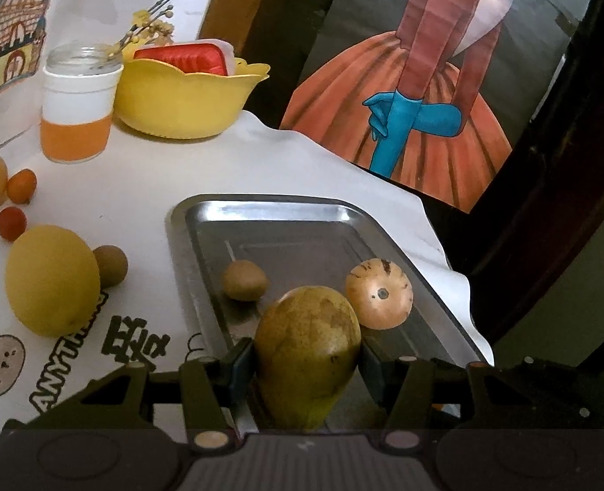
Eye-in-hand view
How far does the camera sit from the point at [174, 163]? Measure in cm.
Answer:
approx. 32.5 cm
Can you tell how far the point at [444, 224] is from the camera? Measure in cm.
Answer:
approx. 91.6 cm
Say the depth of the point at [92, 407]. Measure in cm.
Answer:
approx. 6.1 cm
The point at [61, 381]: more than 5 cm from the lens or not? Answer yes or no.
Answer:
yes
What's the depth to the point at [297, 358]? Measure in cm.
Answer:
approx. 12.3 cm
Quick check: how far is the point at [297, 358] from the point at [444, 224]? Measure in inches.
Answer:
approx. 35.8 in
